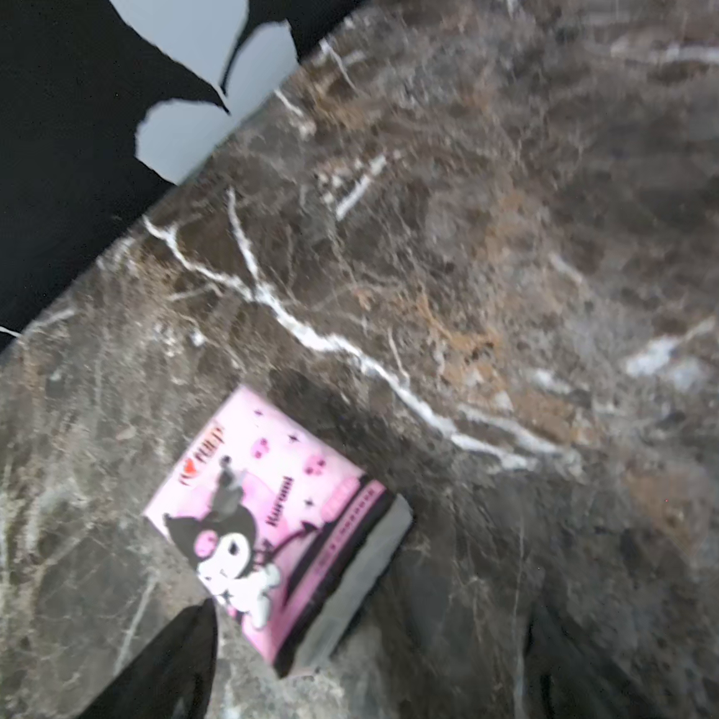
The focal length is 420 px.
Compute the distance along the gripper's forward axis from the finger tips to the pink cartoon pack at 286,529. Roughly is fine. about 1 inch
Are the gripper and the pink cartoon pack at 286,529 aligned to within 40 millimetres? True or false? true
